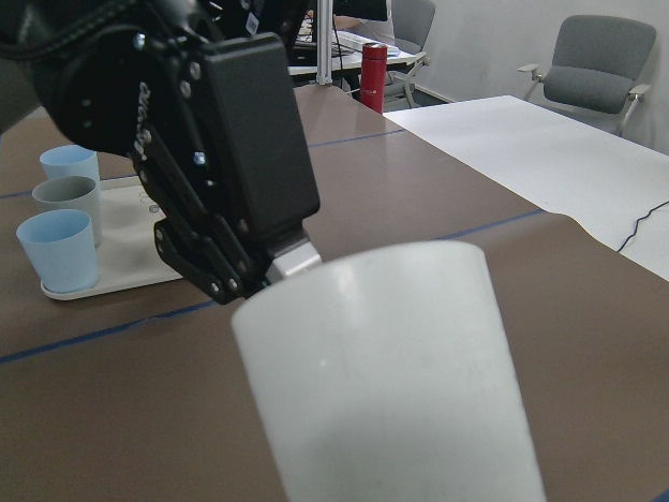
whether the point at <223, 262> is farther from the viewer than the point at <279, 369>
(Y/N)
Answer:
Y
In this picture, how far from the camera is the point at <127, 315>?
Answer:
57.1 centimetres
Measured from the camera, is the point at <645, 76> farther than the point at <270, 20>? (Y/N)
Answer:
Y
